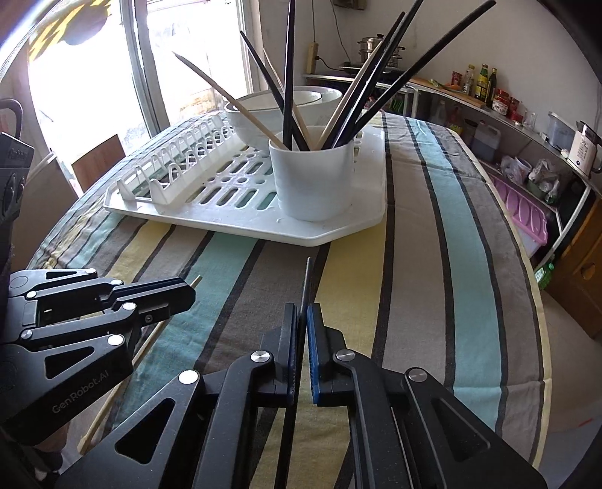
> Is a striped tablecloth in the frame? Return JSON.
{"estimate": true}
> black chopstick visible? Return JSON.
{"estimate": true}
